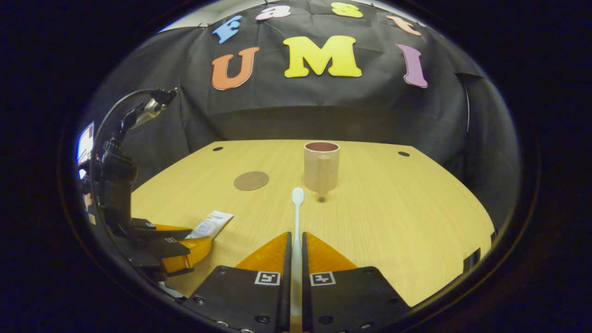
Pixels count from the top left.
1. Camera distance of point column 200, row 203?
27.4 centimetres
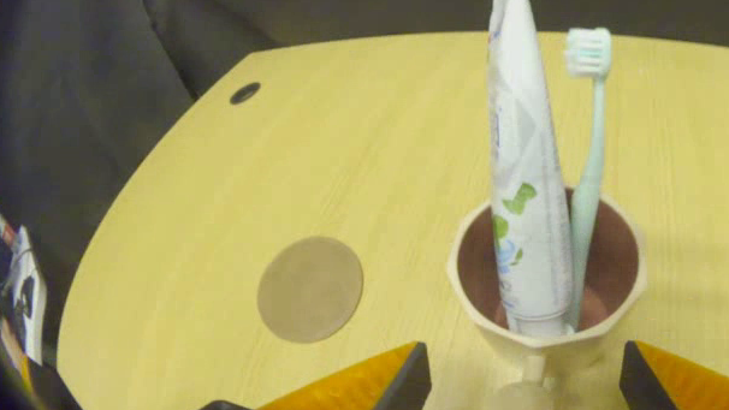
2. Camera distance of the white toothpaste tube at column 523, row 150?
11.3 centimetres
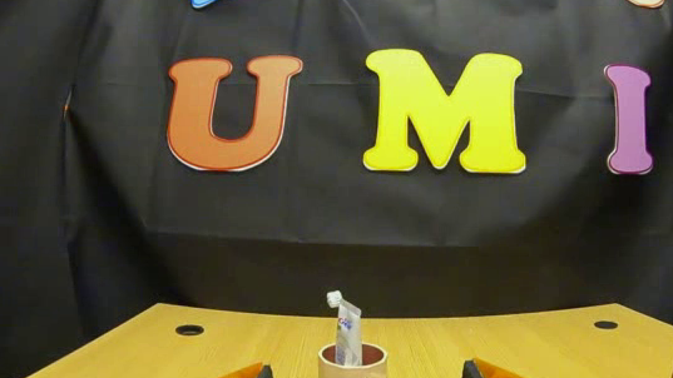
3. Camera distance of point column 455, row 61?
79.5 centimetres
